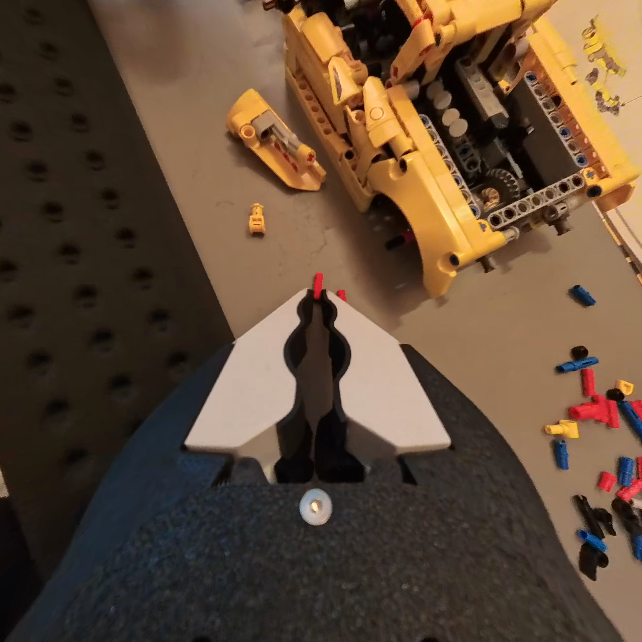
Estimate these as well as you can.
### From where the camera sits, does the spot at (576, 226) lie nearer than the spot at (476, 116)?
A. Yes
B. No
B

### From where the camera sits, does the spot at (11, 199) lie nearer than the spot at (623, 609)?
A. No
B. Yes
B

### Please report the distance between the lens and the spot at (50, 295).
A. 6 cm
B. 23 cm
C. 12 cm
C

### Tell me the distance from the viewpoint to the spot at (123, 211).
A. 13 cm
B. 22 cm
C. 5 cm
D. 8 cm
A

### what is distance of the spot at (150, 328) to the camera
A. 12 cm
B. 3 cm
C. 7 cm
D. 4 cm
A

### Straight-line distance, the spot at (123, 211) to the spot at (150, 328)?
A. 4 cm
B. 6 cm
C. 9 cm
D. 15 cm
B

